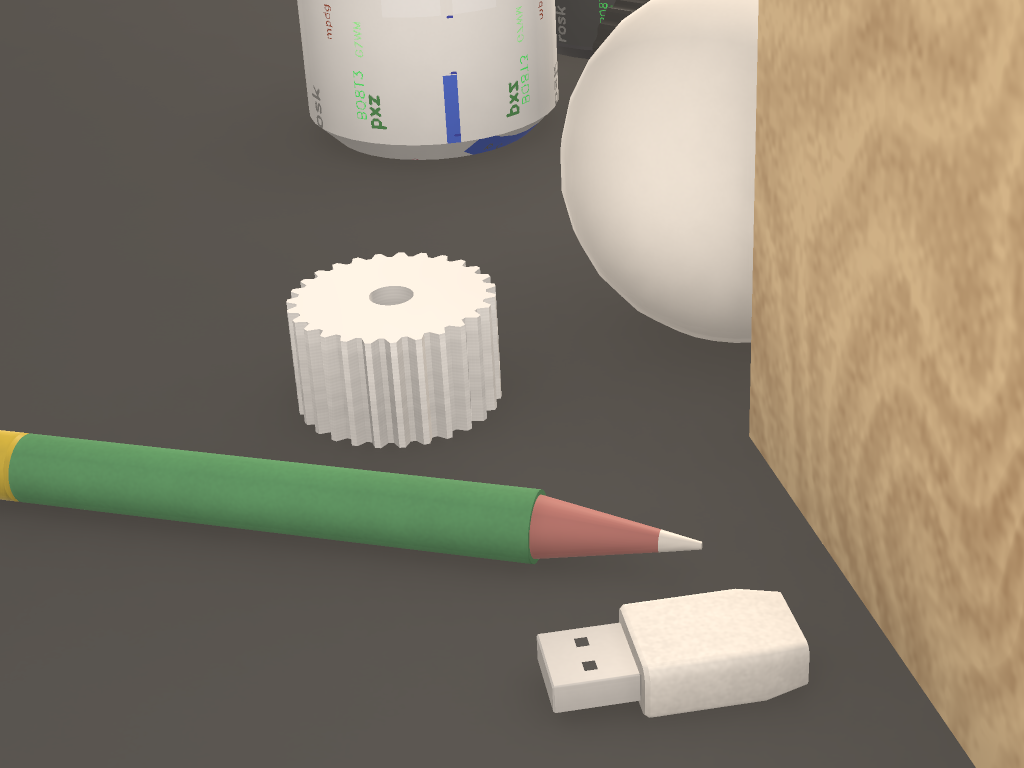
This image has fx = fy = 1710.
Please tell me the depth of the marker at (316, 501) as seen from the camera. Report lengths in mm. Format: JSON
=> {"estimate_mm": 262}
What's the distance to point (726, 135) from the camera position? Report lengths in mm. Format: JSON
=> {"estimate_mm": 280}
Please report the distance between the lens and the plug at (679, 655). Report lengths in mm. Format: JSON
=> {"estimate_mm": 225}
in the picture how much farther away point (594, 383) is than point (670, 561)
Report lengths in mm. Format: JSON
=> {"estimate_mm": 51}
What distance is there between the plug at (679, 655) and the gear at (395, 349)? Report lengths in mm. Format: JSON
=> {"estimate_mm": 83}
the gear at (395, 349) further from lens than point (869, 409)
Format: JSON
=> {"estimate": true}
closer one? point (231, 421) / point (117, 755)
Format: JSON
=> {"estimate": "point (117, 755)"}
